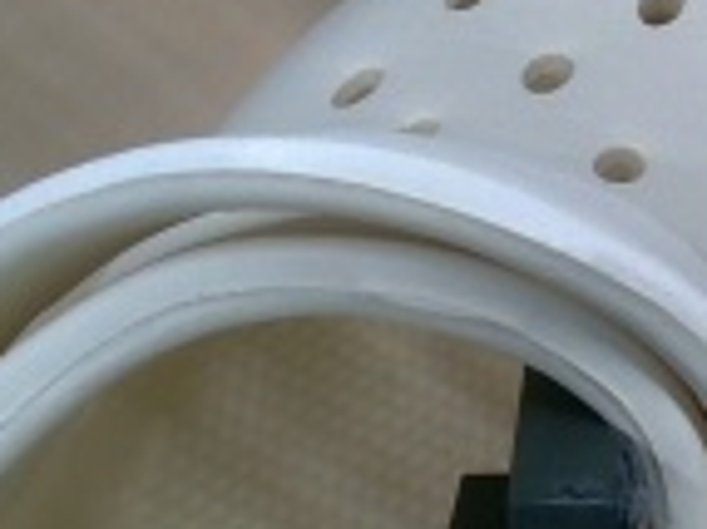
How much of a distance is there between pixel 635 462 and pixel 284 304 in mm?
30

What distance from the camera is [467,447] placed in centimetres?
13.9

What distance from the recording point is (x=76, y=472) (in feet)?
0.417

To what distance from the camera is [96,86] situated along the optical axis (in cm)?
28.0

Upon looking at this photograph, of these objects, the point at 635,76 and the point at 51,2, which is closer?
the point at 635,76

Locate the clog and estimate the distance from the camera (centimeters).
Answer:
(635, 66), 13.3 centimeters

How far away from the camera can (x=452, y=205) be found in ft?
0.263

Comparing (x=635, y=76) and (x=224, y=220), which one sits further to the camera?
(x=635, y=76)

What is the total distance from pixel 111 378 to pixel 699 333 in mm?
48

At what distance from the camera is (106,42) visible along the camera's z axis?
0.288m

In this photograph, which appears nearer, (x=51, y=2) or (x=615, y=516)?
(x=615, y=516)

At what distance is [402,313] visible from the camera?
8.5 cm

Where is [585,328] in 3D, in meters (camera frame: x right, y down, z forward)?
(0.018, 0.005, 0.082)

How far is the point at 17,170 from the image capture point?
0.271 m

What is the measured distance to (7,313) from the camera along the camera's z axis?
0.315 ft

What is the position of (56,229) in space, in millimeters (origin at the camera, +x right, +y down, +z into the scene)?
(-22, -2, 90)

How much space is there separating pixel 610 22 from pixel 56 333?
85 millimetres
